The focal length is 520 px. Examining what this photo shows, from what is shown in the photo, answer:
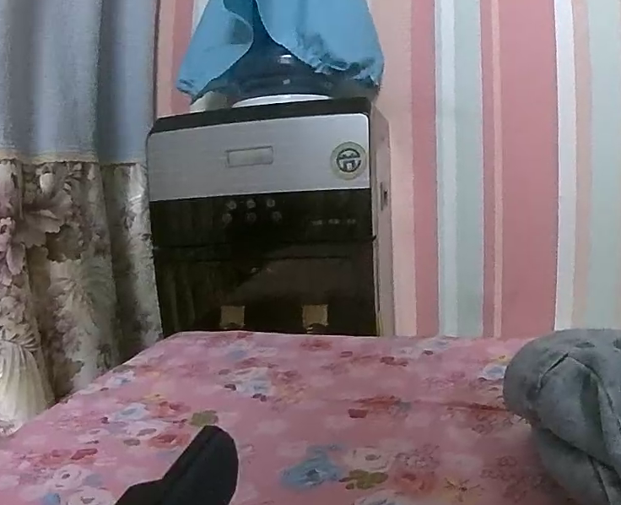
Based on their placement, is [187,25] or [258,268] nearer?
[258,268]

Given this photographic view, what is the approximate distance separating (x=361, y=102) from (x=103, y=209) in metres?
0.473

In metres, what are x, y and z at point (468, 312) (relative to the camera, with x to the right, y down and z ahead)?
(0.319, 0.122, 1.019)

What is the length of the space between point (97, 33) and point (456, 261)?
814 millimetres

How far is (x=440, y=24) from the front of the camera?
36.84 inches

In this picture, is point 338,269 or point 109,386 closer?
point 109,386

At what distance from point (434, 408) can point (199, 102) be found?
2.777 ft

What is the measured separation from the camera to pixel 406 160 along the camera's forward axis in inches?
39.41

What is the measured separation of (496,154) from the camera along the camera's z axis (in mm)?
950

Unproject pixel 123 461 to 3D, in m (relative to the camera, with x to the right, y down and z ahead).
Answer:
(-0.148, 0.149, 0.353)

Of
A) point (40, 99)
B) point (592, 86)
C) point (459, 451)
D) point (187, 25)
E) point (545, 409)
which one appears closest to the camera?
point (545, 409)

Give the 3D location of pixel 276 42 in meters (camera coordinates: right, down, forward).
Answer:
(-0.068, -0.330, 0.785)

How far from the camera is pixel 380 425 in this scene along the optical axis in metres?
0.387

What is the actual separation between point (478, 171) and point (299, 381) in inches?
25.40

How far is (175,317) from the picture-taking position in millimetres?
828

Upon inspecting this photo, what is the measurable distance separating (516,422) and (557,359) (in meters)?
0.134

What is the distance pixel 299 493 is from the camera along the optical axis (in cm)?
30.5

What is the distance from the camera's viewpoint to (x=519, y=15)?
88.9cm

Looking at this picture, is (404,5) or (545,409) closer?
(545,409)

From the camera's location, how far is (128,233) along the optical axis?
989 mm

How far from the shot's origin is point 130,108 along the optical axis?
1.016m

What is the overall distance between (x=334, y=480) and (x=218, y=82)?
2.358 feet

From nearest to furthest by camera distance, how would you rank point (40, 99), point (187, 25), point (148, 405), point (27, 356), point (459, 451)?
1. point (459, 451)
2. point (148, 405)
3. point (27, 356)
4. point (40, 99)
5. point (187, 25)
